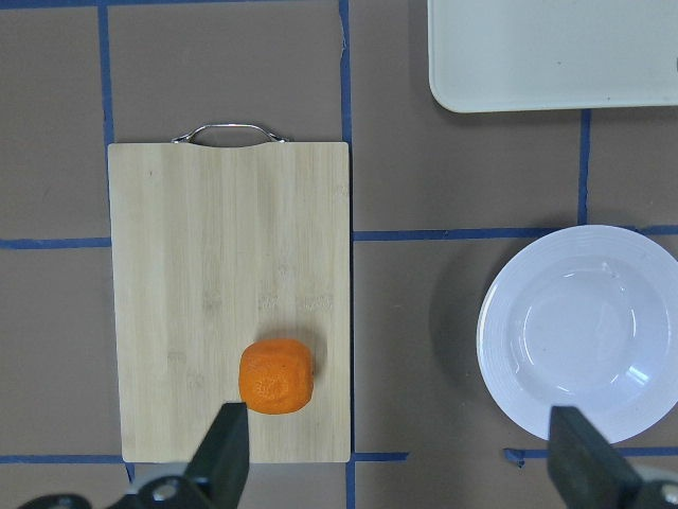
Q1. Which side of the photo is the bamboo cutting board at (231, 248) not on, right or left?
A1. right

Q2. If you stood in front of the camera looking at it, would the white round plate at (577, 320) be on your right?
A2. no

